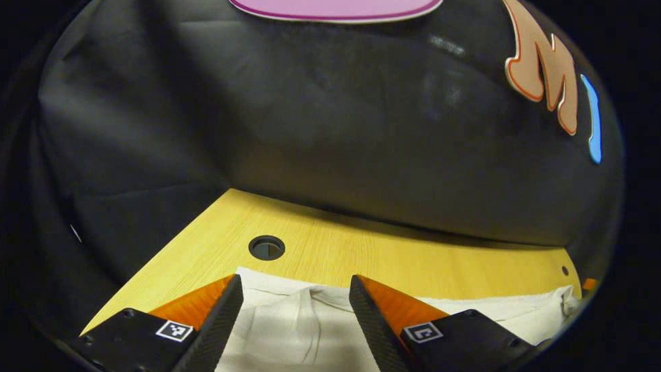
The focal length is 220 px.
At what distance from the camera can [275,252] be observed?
0.949 feet

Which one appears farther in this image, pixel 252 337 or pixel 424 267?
pixel 424 267

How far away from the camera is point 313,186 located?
0.322m

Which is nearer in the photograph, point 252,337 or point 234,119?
point 252,337

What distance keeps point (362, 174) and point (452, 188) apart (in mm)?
140

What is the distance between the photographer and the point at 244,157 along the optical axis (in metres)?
0.305

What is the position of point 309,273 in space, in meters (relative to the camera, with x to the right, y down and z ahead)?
(-0.025, 0.133, 0.267)

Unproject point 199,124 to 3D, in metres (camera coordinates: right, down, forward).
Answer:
(-0.195, -0.108, 0.272)

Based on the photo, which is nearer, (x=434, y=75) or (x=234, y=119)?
(x=434, y=75)

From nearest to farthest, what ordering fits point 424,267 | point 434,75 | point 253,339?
point 253,339 < point 434,75 < point 424,267

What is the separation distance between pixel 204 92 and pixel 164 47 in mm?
118

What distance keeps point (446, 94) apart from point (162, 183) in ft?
1.538

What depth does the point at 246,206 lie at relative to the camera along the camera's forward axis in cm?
37.3

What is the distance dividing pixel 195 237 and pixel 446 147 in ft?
1.248

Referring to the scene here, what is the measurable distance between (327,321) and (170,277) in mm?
203

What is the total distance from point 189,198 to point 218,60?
286 mm

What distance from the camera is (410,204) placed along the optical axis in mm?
314

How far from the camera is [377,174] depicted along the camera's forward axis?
0.288 meters

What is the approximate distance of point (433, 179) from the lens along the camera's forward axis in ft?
0.915

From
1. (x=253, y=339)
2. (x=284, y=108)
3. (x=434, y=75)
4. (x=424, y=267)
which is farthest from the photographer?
(x=424, y=267)

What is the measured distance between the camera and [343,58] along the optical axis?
19.8 cm

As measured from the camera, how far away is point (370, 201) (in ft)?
1.063

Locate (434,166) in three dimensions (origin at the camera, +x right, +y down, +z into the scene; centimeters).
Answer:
(14.0, -2.9, 26.7)
